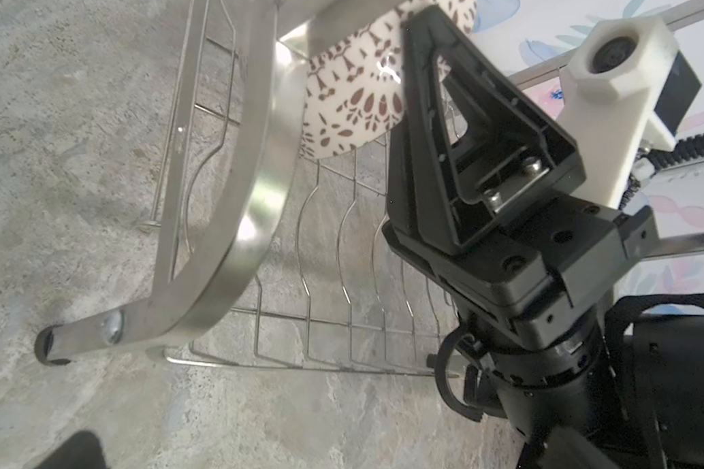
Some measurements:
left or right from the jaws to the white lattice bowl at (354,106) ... right
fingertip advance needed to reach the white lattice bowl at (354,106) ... 0.100 meters
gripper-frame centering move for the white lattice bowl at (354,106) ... 0.010 meters to the right and 0.037 meters up
